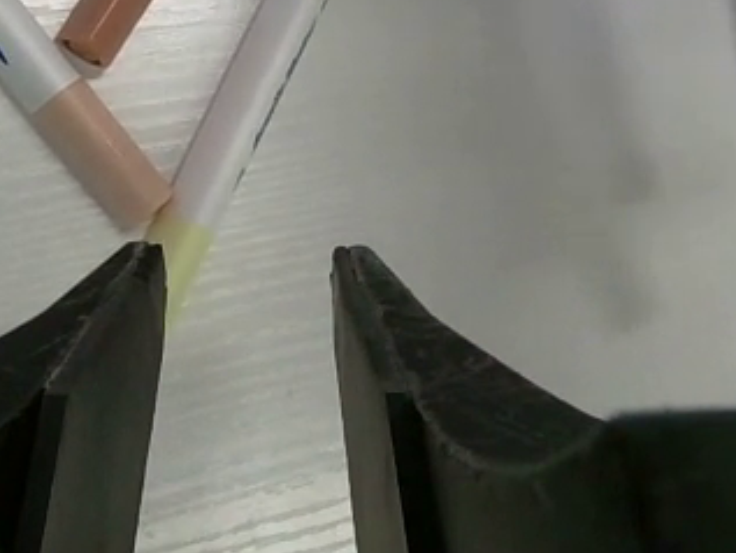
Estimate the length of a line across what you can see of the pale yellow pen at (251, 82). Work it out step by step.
Physical size: about 1.3 cm
Opposite edges: (226, 71), (279, 96)
Size in pixels = sqrt((279 - 226)^2 + (96 - 71)^2) = 59 px
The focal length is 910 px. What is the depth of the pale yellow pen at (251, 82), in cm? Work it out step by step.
Distance from the camera = focal length * physical size / size in pixels = 910 * 1.3 / 59 = 20.1 cm
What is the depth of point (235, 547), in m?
0.192
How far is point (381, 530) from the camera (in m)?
0.084
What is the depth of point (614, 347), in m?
0.231
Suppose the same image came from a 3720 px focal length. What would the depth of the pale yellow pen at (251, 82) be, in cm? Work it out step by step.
Distance from the camera = focal length * physical size / size in pixels = 3720 * 1.3 / 59 = 82.0 cm
